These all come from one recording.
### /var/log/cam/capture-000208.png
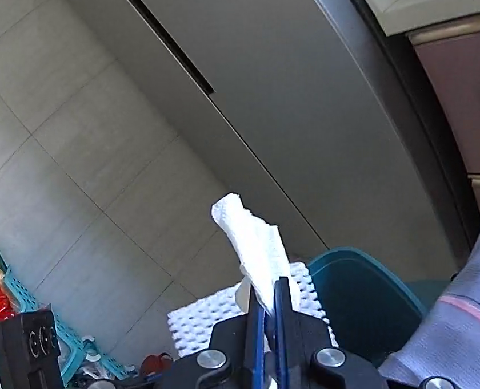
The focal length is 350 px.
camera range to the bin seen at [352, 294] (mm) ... 383
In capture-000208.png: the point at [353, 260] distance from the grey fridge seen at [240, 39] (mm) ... 520
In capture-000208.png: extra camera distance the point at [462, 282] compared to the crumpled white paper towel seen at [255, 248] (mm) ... 58
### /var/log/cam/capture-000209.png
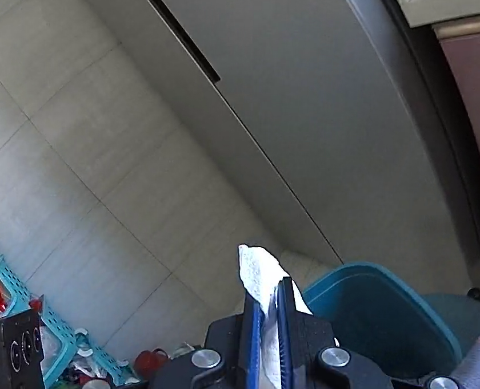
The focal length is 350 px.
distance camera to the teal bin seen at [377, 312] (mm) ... 324
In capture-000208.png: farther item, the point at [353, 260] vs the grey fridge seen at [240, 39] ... grey fridge seen at [240, 39]
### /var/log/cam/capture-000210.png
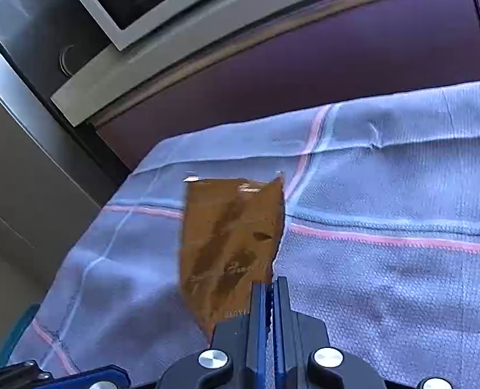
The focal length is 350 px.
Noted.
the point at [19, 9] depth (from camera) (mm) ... 606
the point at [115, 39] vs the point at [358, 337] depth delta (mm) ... 622
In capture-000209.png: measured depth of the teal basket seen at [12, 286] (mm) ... 867
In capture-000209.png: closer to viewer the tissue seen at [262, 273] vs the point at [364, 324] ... tissue seen at [262, 273]
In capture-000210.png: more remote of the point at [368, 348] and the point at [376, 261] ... point at [376, 261]
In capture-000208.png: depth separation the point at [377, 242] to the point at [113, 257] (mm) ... 333
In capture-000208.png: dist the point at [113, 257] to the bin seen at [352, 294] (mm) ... 1072
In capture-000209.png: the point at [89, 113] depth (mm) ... 1141
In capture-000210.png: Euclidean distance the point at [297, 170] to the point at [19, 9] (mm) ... 783
